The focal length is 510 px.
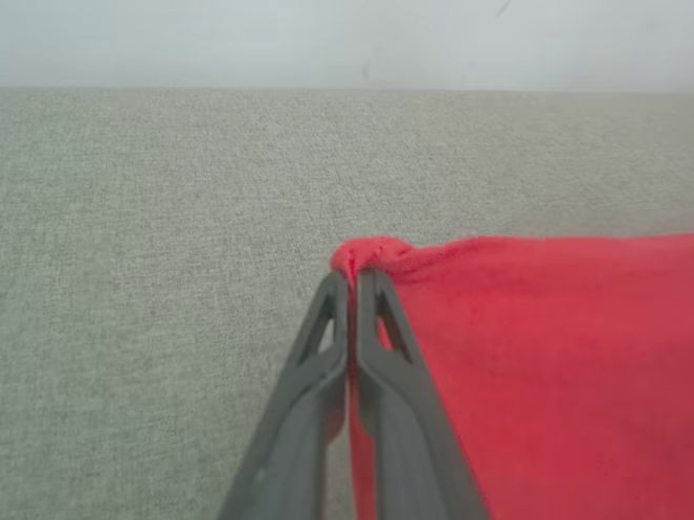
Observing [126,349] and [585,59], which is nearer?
[126,349]

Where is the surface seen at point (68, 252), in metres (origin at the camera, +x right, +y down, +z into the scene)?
(-0.105, -0.003, 0.191)

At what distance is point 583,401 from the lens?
0.18 meters

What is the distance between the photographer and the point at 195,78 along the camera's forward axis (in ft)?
1.44

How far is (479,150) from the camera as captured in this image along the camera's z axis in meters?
0.29

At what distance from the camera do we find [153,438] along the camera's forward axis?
14.8 centimetres

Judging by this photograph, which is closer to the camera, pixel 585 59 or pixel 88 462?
pixel 88 462

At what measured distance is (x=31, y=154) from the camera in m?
0.23

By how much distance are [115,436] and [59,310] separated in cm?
5.3

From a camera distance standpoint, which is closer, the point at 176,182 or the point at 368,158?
the point at 176,182

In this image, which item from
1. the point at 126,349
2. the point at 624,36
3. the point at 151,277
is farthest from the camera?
the point at 624,36

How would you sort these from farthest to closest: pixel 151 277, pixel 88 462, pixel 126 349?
pixel 151 277, pixel 126 349, pixel 88 462

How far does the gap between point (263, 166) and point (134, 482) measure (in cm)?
15.4

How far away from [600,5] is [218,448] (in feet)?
1.75

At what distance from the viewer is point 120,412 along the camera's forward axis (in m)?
0.15

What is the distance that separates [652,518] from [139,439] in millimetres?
162

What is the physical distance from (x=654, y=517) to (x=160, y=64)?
0.44 metres

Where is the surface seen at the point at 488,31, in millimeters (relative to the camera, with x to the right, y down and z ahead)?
(132, -214, 479)

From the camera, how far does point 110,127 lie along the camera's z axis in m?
0.26

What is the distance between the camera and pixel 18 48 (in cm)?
38.5

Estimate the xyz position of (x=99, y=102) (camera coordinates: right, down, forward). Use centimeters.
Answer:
(-13.3, -8.5, 27.4)

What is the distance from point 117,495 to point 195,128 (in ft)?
0.61

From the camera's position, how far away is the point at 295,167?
0.822ft
